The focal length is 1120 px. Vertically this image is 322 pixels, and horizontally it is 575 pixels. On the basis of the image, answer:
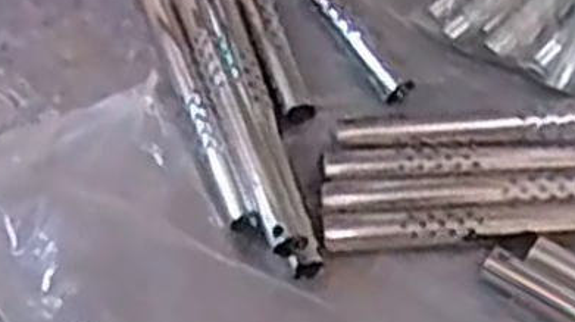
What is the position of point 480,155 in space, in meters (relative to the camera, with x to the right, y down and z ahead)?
(0.063, -0.002, 0.370)

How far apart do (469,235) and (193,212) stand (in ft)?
0.286

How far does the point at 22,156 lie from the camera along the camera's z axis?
0.342 meters

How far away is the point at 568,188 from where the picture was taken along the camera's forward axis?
14.47 inches

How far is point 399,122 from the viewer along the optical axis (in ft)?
1.243

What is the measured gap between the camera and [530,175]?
36.7 cm

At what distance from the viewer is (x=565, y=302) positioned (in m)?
0.352

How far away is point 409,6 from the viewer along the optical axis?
0.412 meters

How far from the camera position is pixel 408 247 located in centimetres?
35.5

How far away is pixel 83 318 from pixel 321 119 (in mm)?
110

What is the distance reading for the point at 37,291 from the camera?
312mm

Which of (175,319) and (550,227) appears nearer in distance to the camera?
(175,319)

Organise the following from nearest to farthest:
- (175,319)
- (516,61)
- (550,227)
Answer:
(175,319) → (550,227) → (516,61)

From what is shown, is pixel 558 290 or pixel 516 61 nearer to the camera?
pixel 558 290

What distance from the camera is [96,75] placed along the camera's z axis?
1.262ft

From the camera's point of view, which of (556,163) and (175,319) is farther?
(556,163)

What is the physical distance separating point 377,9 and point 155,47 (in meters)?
0.082

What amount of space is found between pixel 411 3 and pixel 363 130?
0.204 feet

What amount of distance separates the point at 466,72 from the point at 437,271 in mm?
79

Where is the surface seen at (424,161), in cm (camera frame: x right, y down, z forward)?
(4.4, 0.0, 36.9)

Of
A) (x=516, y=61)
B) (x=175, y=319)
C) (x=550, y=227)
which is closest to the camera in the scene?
(x=175, y=319)

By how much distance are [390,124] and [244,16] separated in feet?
0.210

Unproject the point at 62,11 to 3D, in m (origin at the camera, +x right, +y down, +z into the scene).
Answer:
(-0.081, -0.054, 0.403)
